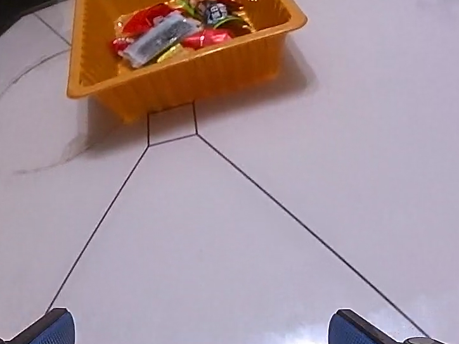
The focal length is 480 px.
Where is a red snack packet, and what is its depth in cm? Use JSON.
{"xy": [141, 19], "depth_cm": 52.2}
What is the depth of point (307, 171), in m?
0.37
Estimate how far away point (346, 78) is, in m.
0.42
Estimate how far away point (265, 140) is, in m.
0.40
